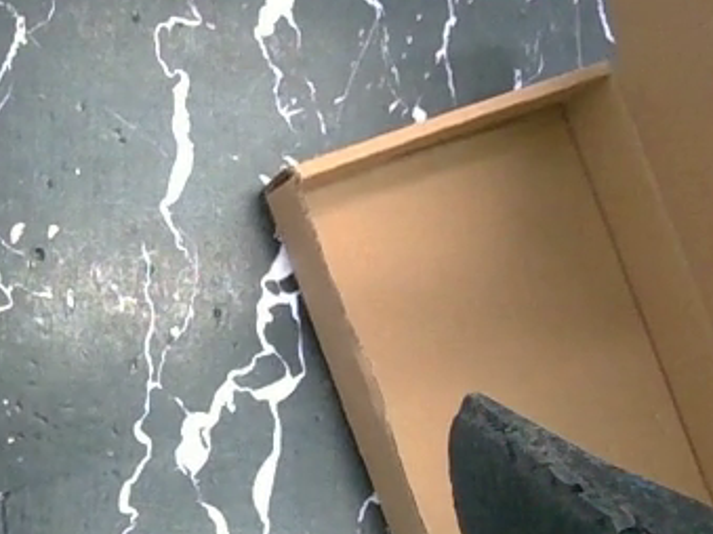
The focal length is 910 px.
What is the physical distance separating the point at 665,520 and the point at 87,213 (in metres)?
0.241

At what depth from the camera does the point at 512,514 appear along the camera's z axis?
0.122 m

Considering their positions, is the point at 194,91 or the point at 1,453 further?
the point at 194,91

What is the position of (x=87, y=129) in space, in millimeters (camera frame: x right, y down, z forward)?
(-93, -48, 304)

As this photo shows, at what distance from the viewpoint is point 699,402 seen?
0.360 metres

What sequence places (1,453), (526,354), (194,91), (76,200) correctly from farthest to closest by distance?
(526,354)
(194,91)
(76,200)
(1,453)

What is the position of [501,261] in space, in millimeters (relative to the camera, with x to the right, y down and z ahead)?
(52, -2, 356)

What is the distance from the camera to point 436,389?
0.337 m

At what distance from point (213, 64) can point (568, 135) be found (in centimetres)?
14.3

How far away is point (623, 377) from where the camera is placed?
1.206 ft

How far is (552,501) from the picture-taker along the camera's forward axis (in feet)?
0.360

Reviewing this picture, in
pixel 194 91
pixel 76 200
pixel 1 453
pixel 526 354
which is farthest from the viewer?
pixel 526 354

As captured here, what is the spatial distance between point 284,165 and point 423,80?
66 millimetres

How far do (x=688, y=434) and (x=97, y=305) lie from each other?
23.0 centimetres

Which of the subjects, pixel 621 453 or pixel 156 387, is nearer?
pixel 156 387

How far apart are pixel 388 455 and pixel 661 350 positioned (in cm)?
12.5

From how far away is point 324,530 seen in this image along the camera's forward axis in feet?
1.034

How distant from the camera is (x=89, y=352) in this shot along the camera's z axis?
293 millimetres

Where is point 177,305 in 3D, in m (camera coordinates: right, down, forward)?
(-0.062, 0.013, 0.307)

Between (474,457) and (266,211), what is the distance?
0.197 m

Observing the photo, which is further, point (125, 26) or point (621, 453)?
point (621, 453)

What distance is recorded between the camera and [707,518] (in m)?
0.097

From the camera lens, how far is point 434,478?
332 millimetres
